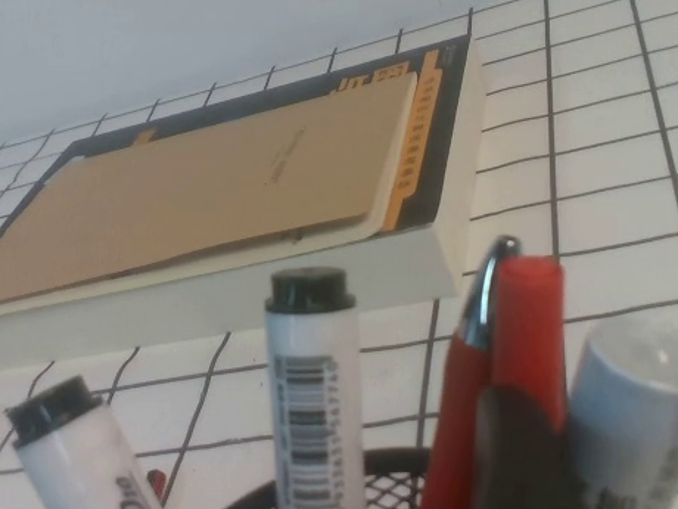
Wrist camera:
Could you estimate how far the spot at pixel (x=52, y=496) is from the camera?
(A) 26.1 centimetres (B) 13.5 centimetres (C) 50.5 centimetres
Answer: B
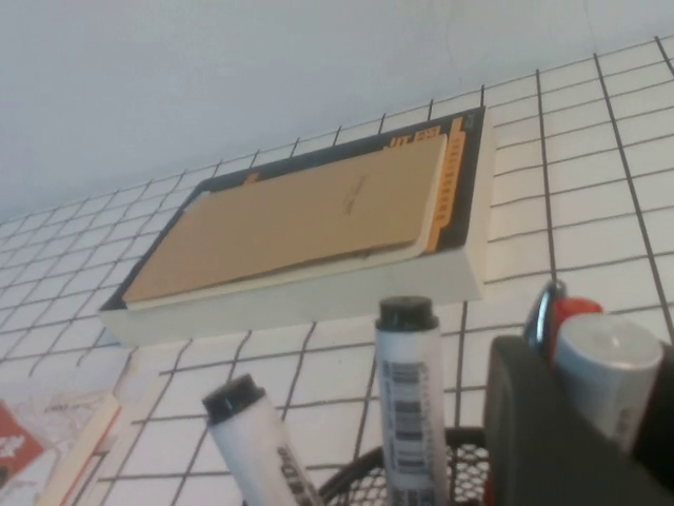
Could you estimate how far the spot at pixel (x=625, y=220) is from the camera?
(A) 18.5 centimetres (B) 36.3 centimetres
Answer: B
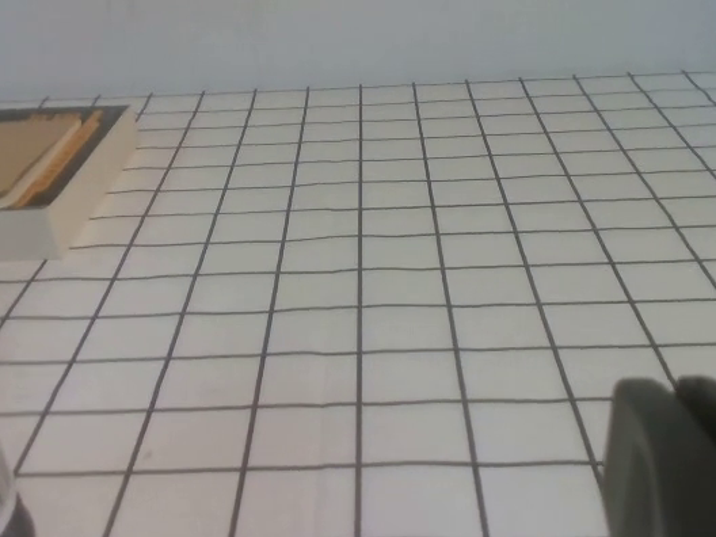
Could you estimate how far the spot at pixel (x=157, y=138) is from the camera?
(A) 37.9 centimetres (B) 12.2 centimetres (C) 21.5 centimetres (D) 66.8 centimetres
Answer: D
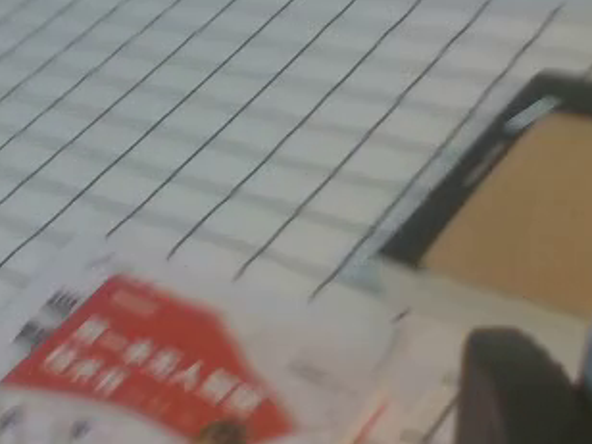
Could you estimate how far the spot at pixel (x=477, y=227) is from the camera?
(A) 57.0 centimetres (B) 96.8 centimetres
Answer: A
